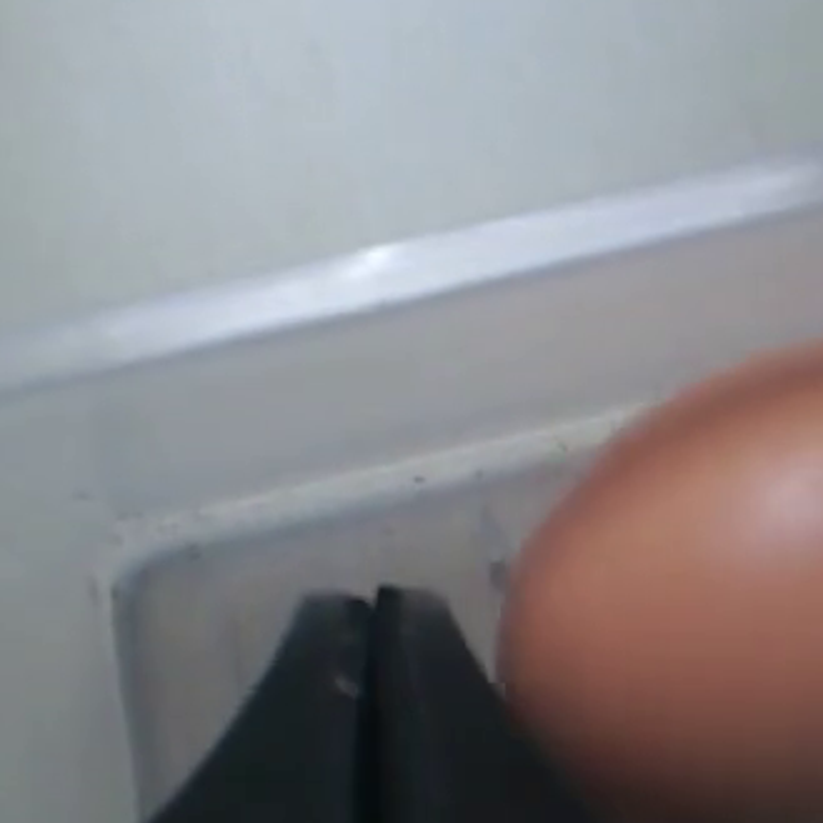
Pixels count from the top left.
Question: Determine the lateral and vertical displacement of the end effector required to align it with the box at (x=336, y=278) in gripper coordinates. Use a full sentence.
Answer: The alignment correction needed for the box at (x=336, y=278) in the gripper frame is 0.5 cm left and 2.4 cm up.

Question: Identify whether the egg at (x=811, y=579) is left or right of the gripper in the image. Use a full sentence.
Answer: To center on the egg at (x=811, y=579), the arm must translate right.

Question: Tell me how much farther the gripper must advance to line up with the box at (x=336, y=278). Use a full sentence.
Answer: The axial distance from the jaws to the box at (x=336, y=278) is 5.2 cm.

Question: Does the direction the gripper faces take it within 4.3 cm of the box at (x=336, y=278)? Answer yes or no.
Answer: yes

